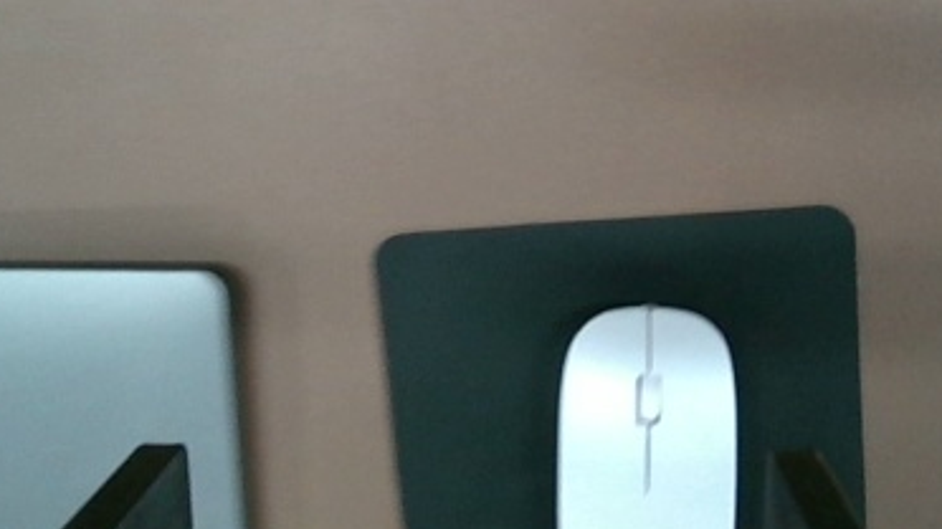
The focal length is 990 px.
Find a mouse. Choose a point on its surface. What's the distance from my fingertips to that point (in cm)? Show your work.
Where the fingertips would meet: pixel (478, 500), depth ≈ 16.4 cm
Mouse: pixel (646, 446), depth ≈ 32.5 cm
Ahead = object depth − fingertip depth = 32.5 − 16.4 = 16.1 cm
Right of the fingertips ≈ 4.6 cm
Down from the fingertips ≈ 4.3 cm
Total distance = √(ahead² + right² + down²) = √(16.1² + 4.6² + 4.3²) = 17.3 cm
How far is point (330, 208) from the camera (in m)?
0.34
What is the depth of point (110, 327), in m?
0.34
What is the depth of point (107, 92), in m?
0.34
